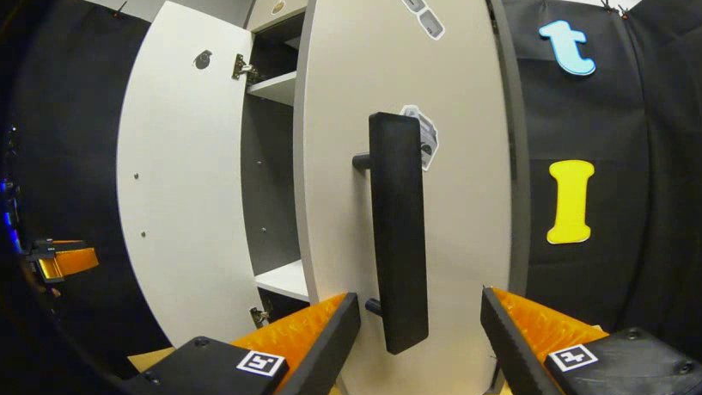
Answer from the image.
Checking: how far is the point at (590, 238) from my camera right now?
A) 68.2 cm
B) 31.1 cm
C) 149.4 cm

A)

what is distance of the point at (234, 292) to the camera
A) 94.7 cm
B) 49.6 cm

B)

Work out how far the point at (637, 163) is from the camera's viewpoint.
A) 80.2 cm
B) 54.8 cm

B)

Judging from the image, how far is the point at (234, 292) from the point at (244, 75)?
A) 10.7 cm
B) 108.2 cm
C) 50.1 cm
D) 23.2 cm

C)

The point at (560, 39) from the point at (278, 0), distance?
A) 99.1 cm
B) 163.8 cm

A)

What is the depth value of the point at (244, 75)?
A) 8.2 cm
B) 27.6 cm
C) 15.0 cm
D) 50.8 cm

D)

